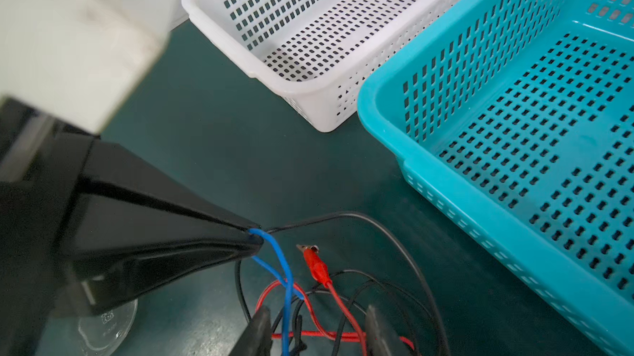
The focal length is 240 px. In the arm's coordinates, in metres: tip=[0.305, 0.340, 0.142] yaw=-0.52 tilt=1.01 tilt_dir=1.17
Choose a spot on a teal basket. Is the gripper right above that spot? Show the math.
Teal basket: pixel (506, 107)
Spot straight below the gripper: (342, 326)
Offset right in the picture ≈ 0.186 m
Offset up in the picture ≈ 0.187 m
Picture right, in the arm's axes = (cos(yaw), sin(yaw)) = (cos(-0.52), sin(-0.52)) = (0.868, -0.497)
Picture up, in the arm's axes = (-sin(yaw), cos(yaw)) = (0.497, 0.868)
Move = offset right · picture right + offset up · picture up = 0.186 · (0.868, -0.497) + 0.187 · (0.497, 0.868) = (0.254, 0.070) m
Target = tip + move = (0.305, 0.340) + (0.254, 0.070) = (0.559, 0.410) m
Length of the move = √(0.254² + 0.070²) = 0.263 m
Lined up (within 0.02 m)? 0.263 ≥ 0.02, so no
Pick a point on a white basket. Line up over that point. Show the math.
White basket: pixel (308, 32)
Spot straight below the gripper: (342, 326)
Offset right in the picture ≈ -0.029 m
Offset up in the picture ≈ 0.374 m
Picture right, in the arm's axes = (cos(yaw), sin(yaw)) = (cos(-0.52), sin(-0.52)) = (0.868, -0.497)
Picture up, in the arm's axes = (-sin(yaw), cos(yaw)) = (0.497, 0.868)
Move = offset right · picture right + offset up · picture up = -0.029 · (0.868, -0.497) + 0.374 · (0.497, 0.868) = (0.161, 0.339) m
Target = tip + move = (0.305, 0.340) + (0.161, 0.339) = (0.466, 0.679) m
Length of the move = √(0.161² + 0.339²) = 0.375 m
Already lined up (within 0.02 m)? 0.375 ≥ 0.02, so no
